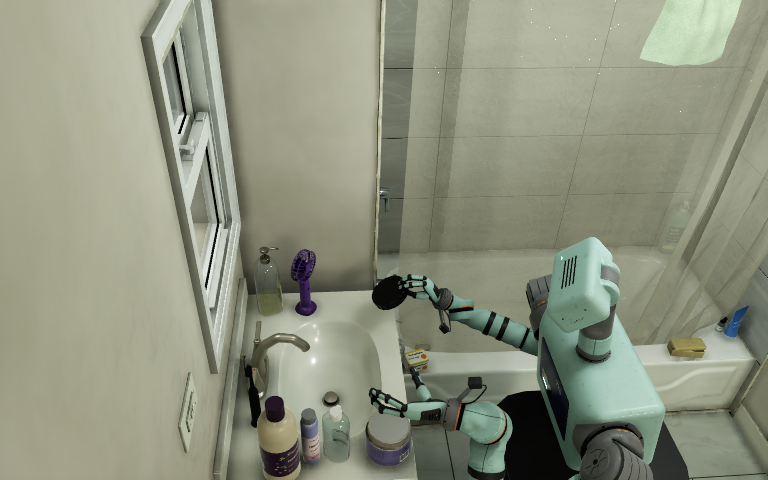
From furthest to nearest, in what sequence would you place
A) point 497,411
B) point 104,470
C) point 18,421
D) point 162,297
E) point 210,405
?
point 210,405, point 497,411, point 162,297, point 104,470, point 18,421

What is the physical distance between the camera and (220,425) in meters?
1.500

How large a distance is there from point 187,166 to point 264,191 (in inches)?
19.03

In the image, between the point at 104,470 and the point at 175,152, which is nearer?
the point at 104,470

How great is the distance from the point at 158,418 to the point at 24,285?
1.595 feet

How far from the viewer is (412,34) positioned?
2332 mm

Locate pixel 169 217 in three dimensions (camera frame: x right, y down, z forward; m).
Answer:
(-0.369, -0.039, 1.098)

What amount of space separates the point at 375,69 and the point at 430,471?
61.40 inches

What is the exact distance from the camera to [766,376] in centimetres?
247.3

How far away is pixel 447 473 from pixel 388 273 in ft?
2.906

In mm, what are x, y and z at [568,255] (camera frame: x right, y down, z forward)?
(360, 30, 1244)

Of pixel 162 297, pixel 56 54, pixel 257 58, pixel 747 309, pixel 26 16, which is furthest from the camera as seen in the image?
pixel 747 309

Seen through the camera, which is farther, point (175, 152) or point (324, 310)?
point (324, 310)

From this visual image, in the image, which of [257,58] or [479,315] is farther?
[479,315]

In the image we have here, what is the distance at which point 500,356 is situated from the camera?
2.493m

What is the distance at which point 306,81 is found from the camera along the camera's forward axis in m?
1.637

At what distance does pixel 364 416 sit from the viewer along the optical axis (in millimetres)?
1713

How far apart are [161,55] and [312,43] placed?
0.604 meters

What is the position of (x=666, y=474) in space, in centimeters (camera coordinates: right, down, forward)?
(64.4, 53.5, 145.5)

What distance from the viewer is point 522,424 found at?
5.097 ft

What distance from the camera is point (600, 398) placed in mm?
1220

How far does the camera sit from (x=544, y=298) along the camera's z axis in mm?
1472

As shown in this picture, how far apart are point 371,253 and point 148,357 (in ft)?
3.650
